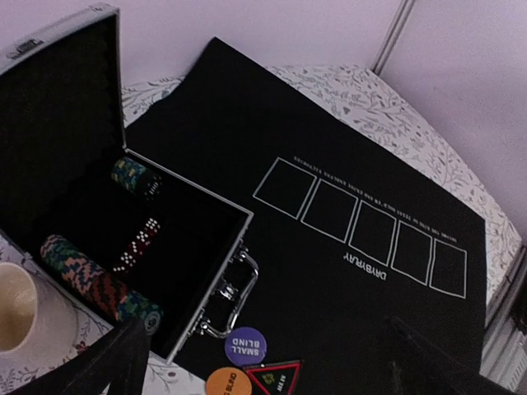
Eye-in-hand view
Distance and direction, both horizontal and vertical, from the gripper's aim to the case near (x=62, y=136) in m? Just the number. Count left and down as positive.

[0.209, -0.038]

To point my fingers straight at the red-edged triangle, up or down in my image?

down

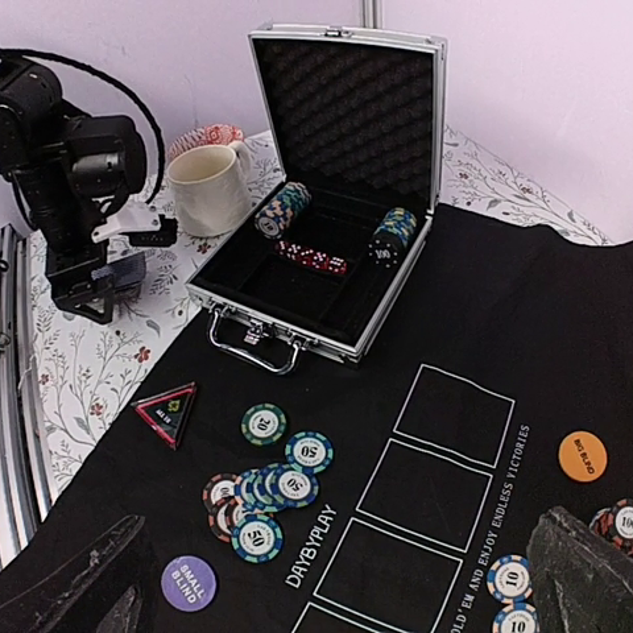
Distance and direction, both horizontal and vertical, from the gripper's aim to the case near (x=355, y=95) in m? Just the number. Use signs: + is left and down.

[-0.018, -0.109]

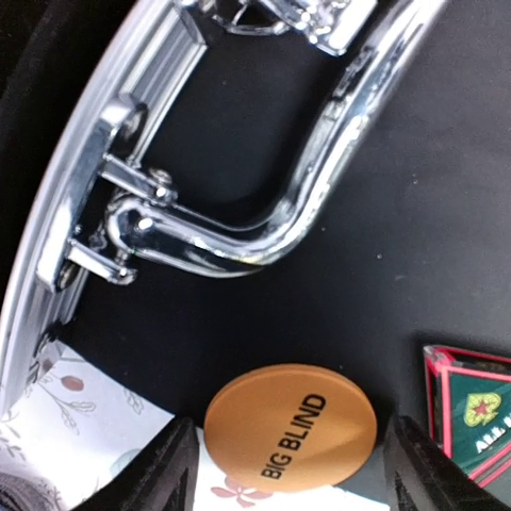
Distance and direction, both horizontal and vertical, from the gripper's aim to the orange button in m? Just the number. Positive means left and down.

[0.000, -0.006]

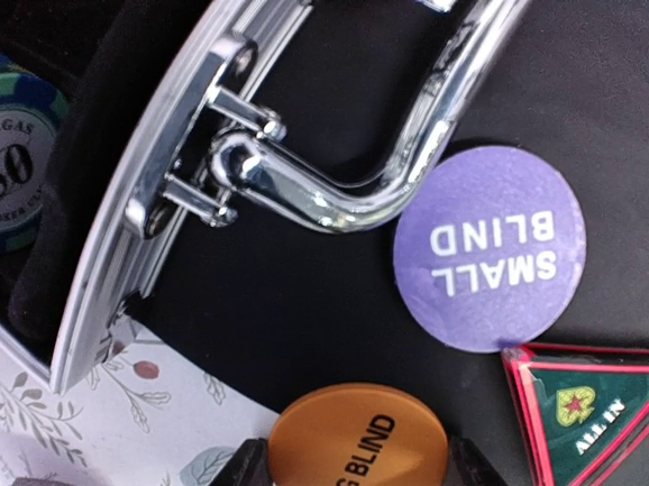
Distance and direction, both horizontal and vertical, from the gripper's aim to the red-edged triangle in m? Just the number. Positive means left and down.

[-0.064, -0.015]

